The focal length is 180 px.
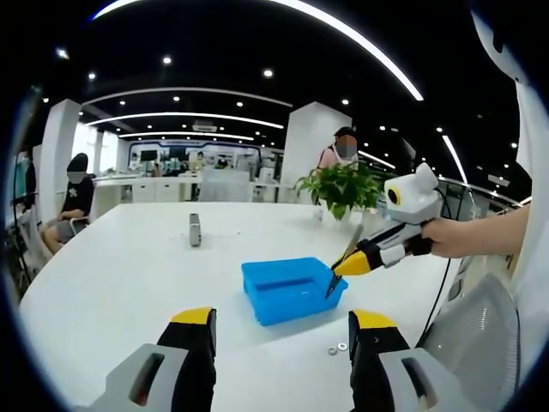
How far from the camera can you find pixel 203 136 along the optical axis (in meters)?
4.235

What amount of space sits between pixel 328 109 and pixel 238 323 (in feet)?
11.588

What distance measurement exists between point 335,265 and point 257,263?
15.5 centimetres

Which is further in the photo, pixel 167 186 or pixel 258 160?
pixel 258 160

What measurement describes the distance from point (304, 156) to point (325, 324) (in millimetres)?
3127

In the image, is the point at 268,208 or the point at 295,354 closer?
the point at 295,354

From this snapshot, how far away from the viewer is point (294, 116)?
333.0 centimetres

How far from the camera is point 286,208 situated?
3.820 ft

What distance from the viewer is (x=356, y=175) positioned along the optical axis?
72.2 centimetres

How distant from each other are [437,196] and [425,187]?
2.8 centimetres

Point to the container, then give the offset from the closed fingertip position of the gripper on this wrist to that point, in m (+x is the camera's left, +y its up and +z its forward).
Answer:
[288, 291], offset (-0.005, -0.078, 0.228)

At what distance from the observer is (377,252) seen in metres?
0.209

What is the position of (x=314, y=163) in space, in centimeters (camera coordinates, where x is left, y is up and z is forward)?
(-51.9, 102.4, 297.8)

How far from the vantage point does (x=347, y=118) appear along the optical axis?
9.789ft

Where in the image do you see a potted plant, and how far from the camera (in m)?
[343, 184], 0.688 m

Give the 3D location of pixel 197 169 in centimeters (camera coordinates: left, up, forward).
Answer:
(234.6, 144.9, 436.3)

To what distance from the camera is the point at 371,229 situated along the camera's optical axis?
2.278 ft

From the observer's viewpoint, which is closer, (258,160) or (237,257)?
(237,257)

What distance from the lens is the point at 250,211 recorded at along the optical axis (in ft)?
3.110
